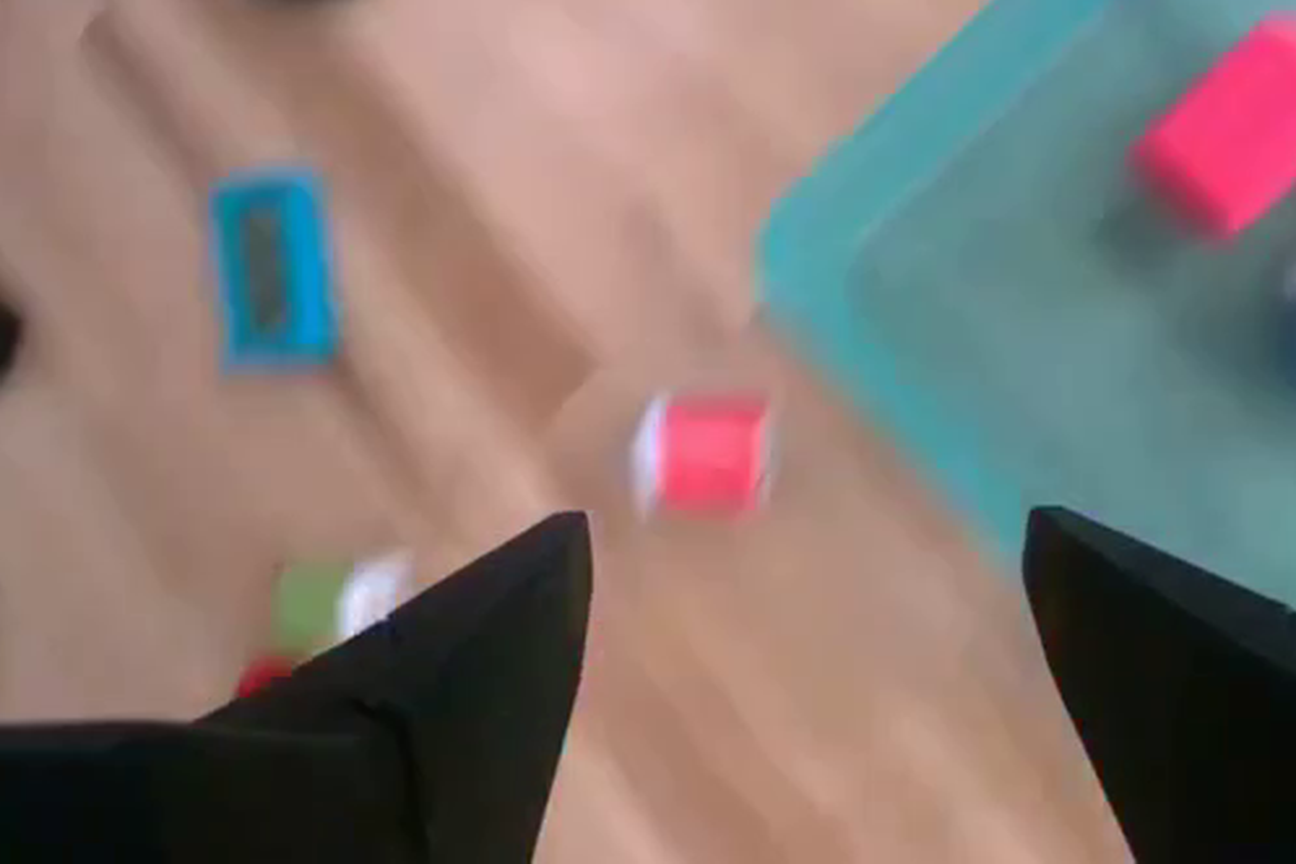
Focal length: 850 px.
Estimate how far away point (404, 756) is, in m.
0.058
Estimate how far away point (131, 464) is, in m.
0.324
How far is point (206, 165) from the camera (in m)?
0.305
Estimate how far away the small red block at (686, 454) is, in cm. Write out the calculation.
Physical size ≈ 3.9 cm
Edges: (631, 454), (769, 454)
Size in pixels = 769 - 631 = 138 px
Depth = focal length · physical size / size in pixels = 850 · 3.9 / 138 = 24.0 cm
